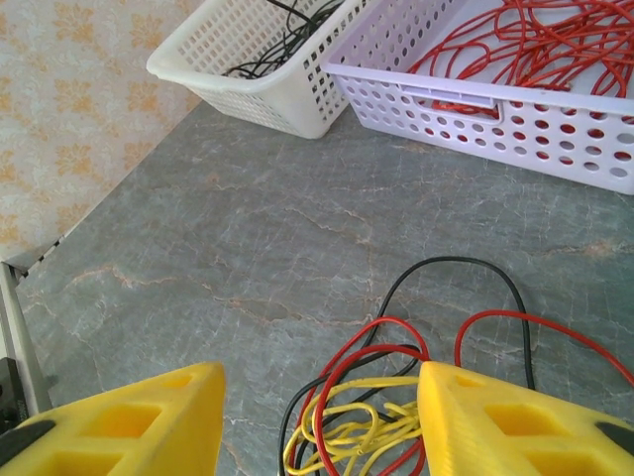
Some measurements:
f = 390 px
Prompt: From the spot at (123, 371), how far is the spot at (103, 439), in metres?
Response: Around 0.335 m.

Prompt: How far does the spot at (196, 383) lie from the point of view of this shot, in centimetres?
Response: Around 7.8 cm.

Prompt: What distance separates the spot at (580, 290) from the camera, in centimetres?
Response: Around 22.8 cm.

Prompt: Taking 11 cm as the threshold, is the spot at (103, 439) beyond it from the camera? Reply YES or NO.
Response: NO.

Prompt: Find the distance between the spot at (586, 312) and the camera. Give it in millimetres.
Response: Around 220 mm.

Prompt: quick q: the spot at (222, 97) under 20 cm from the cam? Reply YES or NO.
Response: NO.

